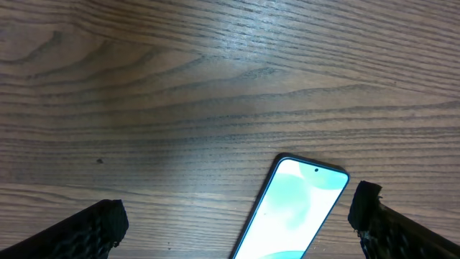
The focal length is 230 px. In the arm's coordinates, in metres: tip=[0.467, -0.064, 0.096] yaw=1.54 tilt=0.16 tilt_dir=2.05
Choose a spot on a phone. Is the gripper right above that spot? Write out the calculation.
Phone: at (305, 183)
Where the gripper would land: (211, 126)
Error right in the picture ≈ 0.084 m
Error up in the picture ≈ -0.056 m
Picture right, in the arm's axes = (cos(yaw), sin(yaw)) = (cos(1.54), sin(1.54)) = (0.031, 1.000)
Picture up, in the arm's axes = (-sin(yaw), cos(yaw)) = (-1.000, 0.031)
Move = error right · picture right + error up · picture up = 0.084 · (0.031, 1.000) + (-0.056) · (-1.000, 0.031) = (0.059, 0.082) m
Goal = tip + move = (0.467, -0.064) + (0.059, 0.082) = (0.526, 0.018) m
Distance to move = √(0.059² + 0.082²) = 0.101 m
Lined up (within 0.02 m)? 0.101 ≥ 0.02, so no
